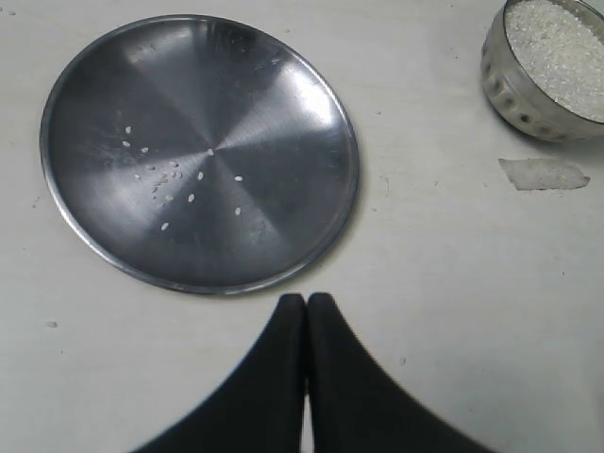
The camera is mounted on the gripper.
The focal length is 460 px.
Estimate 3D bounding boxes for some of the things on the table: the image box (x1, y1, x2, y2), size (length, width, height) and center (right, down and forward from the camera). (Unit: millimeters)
- round metal plate: [41, 16, 360, 294]; [191, 190, 18]; [-58, -52, 302] mm

